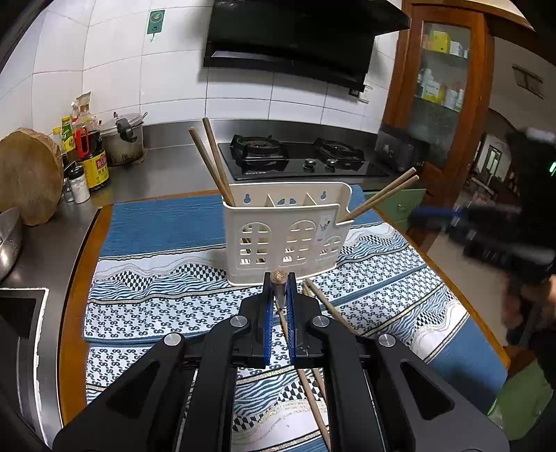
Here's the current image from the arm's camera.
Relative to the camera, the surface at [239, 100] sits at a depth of 905mm.
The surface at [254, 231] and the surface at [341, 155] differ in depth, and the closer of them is the surface at [254, 231].
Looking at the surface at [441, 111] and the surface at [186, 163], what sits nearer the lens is the surface at [186, 163].
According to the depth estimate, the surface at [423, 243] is 1197mm from the camera.
